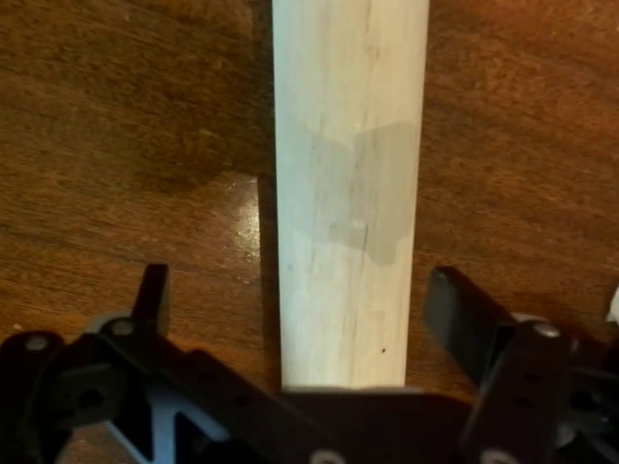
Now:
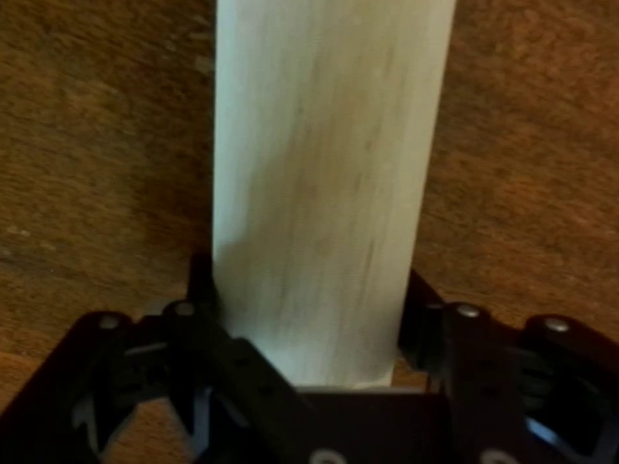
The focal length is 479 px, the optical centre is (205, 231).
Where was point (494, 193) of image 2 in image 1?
[486, 184]
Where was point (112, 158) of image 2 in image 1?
[215, 181]
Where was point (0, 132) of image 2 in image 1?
[138, 170]
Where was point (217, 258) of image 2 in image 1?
moved
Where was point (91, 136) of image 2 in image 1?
[201, 168]
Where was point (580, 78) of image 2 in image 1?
[536, 100]
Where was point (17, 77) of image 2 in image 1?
[150, 132]
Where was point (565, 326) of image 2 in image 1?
on the gripper
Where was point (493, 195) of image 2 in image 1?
[485, 185]
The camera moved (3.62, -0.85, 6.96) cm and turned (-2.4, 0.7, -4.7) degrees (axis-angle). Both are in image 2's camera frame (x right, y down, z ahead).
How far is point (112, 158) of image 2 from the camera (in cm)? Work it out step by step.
In image 1: (215, 181)
Lens distortion: small
Without the rotation = (215, 181) rotated by (2.4, -0.7, 4.7) degrees = (214, 161)
Shift in x = 214 − 112 = 102 px
Pixels from centre = 214 − 205 = 9 px
Depth = (focal length × move right − pixels from centre × move ahead) ÷ shift = (479 × 3.62 − 9 × 6.96) ÷ 102 = (1733.98 − 62.64) ÷ 102 = 1671.34 ÷ 102 = 16.4 cm
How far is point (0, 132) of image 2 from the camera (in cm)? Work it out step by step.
In image 1: (138, 170)
Lens distortion: small
Without the rotation = (138, 170) rotated by (2.4, -0.7, 4.7) degrees = (138, 144)
Shift in x = 138 − 0 = 138 px
Pixels from centre = 138 − 205 = -67 px
Depth = (focal length × move right − pixels from centre × move ahead) ÷ shift = (479 × 3.62 − (-67) × 6.96) ÷ 138 = (1733.98 − (-466.32)) ÷ 138 = 2200.3 ÷ 138 = 15.9 cm
